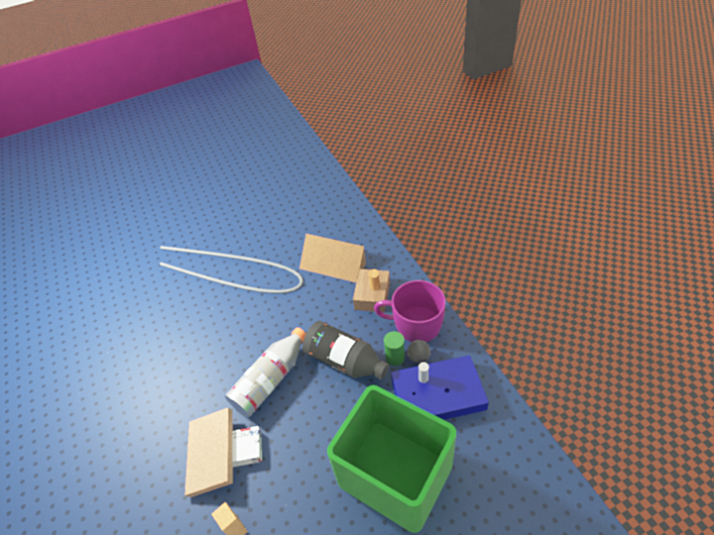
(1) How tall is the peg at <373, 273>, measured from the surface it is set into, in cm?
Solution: approximately 4.1 cm
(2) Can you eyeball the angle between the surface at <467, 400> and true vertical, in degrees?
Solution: approximately 89 degrees
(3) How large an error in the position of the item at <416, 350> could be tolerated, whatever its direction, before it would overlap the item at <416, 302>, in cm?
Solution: approximately 0.7 cm
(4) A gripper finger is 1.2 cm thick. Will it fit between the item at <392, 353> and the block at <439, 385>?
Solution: yes
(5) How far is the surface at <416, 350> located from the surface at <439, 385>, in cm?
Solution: approximately 7.6 cm
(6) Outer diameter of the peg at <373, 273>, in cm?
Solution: approximately 2.1 cm
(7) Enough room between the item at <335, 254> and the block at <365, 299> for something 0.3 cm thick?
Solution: yes
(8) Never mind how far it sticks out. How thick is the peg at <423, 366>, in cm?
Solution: approximately 1.7 cm
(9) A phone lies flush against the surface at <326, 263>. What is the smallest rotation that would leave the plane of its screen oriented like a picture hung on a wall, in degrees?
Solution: approximately 46 degrees
